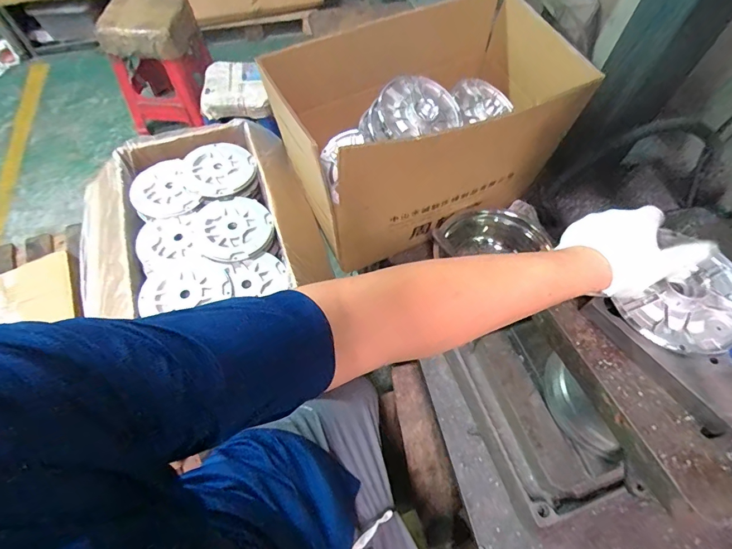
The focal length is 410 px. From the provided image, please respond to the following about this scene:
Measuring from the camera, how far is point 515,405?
2.033ft

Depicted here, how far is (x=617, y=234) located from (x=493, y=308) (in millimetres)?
168

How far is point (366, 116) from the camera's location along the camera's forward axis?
640mm

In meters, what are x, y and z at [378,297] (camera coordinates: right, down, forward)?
(0.010, 0.018, 0.321)

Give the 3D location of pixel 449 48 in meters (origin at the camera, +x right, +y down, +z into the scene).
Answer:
(0.162, -0.439, 0.798)

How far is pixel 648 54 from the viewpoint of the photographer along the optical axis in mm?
672

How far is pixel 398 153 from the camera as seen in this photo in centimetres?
58.5

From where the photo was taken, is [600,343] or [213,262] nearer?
[600,343]

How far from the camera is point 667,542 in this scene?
0.591 m

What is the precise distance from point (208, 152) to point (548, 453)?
0.773 metres

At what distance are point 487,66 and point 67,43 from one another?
7.773 ft

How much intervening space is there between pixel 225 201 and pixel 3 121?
1.994 meters

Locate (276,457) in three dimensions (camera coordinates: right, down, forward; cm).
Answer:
(-12.0, 24.5, 55.0)

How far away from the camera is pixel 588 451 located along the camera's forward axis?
1.887 ft

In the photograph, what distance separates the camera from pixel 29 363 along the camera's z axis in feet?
0.644

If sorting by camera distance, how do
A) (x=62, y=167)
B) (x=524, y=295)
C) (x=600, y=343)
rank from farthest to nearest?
(x=62, y=167) → (x=600, y=343) → (x=524, y=295)

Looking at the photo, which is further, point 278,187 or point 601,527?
point 278,187

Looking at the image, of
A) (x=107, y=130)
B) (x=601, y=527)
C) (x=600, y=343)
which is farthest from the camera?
(x=107, y=130)

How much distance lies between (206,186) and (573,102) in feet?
2.110

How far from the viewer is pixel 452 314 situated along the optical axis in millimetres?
336

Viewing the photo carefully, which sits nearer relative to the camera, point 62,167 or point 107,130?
point 62,167

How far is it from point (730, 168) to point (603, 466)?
0.907 meters

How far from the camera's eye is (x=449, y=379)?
27.74 inches
